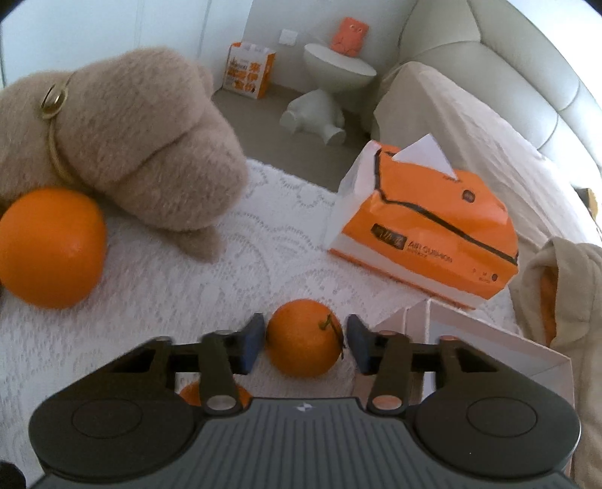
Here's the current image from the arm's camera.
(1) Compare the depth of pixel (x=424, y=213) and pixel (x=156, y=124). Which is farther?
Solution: Pixel (x=424, y=213).
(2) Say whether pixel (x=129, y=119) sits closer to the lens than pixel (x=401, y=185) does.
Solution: Yes.
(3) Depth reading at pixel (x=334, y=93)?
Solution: Around 114.8 cm.
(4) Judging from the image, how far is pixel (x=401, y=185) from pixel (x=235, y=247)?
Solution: Around 12.1 cm.
